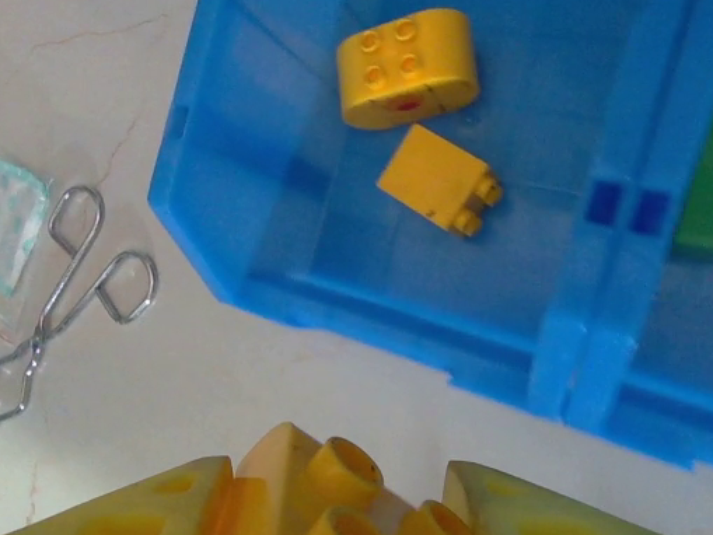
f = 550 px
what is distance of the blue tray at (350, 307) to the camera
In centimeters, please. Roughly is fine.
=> 23cm
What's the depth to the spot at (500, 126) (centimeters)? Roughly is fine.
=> 26cm
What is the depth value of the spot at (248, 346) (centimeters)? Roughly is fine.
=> 30cm
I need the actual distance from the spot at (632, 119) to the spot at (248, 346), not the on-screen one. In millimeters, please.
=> 225mm
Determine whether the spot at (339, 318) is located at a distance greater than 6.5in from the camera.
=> yep
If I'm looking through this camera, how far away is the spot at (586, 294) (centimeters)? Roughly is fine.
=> 14cm
